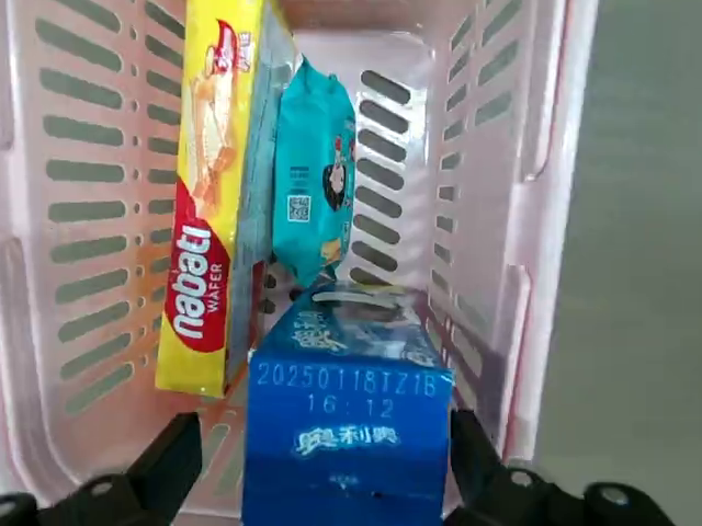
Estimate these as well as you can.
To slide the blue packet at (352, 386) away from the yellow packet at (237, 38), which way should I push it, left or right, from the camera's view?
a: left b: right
b
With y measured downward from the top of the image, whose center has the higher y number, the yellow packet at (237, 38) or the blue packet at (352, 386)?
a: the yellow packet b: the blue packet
b
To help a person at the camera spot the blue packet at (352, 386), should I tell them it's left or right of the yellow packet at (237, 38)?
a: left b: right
b
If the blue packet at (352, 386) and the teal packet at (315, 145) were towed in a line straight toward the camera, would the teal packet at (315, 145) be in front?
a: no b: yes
a
